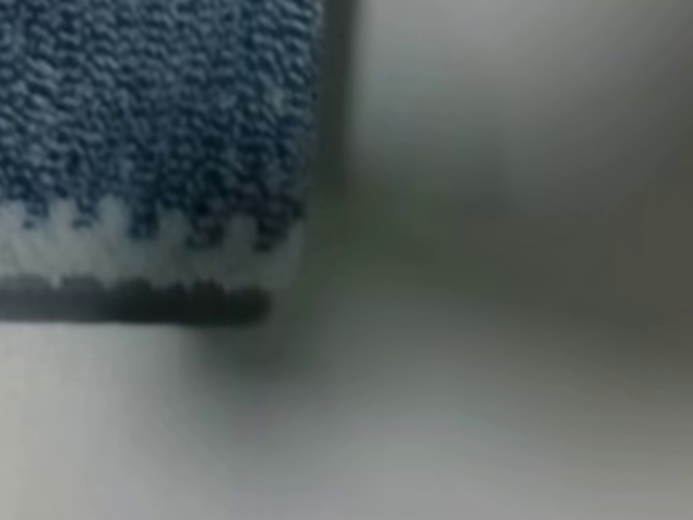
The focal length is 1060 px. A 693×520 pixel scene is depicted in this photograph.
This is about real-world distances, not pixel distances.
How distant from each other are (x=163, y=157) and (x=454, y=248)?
5.1 cm

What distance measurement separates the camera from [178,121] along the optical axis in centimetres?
15.3

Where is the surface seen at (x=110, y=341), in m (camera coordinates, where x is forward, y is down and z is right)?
(0.174, 0.013, -0.039)

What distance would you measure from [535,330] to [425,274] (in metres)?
0.021

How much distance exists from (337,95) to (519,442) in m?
0.067

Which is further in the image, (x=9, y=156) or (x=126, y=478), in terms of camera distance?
(x=126, y=478)

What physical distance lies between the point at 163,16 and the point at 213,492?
0.259 feet

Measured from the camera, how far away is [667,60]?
6.78 inches

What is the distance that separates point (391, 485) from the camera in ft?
0.596

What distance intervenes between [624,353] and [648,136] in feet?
0.120

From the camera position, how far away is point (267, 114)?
0.499ft

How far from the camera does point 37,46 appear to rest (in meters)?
0.152

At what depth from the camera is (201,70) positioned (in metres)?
0.152

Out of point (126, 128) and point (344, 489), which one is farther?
point (344, 489)

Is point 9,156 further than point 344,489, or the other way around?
point 344,489

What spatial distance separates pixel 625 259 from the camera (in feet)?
0.583

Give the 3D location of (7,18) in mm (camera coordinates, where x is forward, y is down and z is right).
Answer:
(151, -34, -48)

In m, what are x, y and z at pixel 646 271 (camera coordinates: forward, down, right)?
(0.178, 0.002, 0.050)

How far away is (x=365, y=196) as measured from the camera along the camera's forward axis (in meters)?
0.172

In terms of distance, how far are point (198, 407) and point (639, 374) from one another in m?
0.075

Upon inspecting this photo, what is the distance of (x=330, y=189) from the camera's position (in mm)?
172
